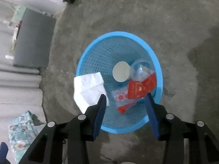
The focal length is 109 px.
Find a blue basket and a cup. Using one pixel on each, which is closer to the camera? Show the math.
Blue basket: at (91, 63), depth ≈ 33.2 cm
Cup: at (121, 71), depth ≈ 38.7 cm
Compare the depths: 33.2 < 38.7
Closer to the camera: blue basket
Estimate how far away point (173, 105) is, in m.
0.388
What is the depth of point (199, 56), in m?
0.347
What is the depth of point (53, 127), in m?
0.062
